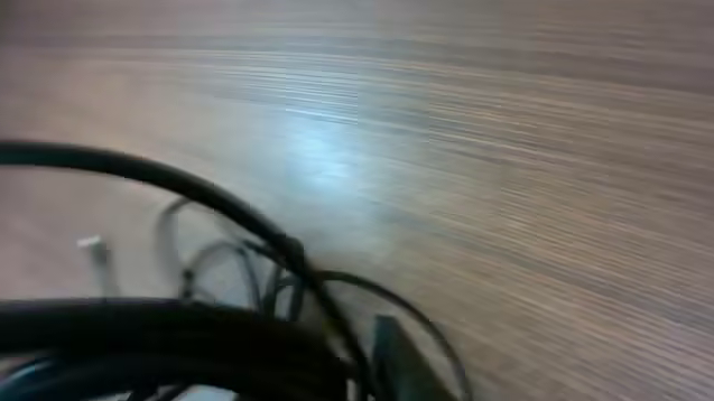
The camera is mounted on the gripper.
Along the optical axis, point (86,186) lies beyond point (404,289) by 147 millimetres.
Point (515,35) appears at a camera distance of 210 millimetres.
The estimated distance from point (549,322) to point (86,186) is 403 millimetres.
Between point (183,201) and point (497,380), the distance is 251 millimetres.
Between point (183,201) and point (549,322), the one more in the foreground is point (549,322).
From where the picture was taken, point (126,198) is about 319 millimetres away.
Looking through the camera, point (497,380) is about 174 millimetres away.
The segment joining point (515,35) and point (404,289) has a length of 160 millimetres.
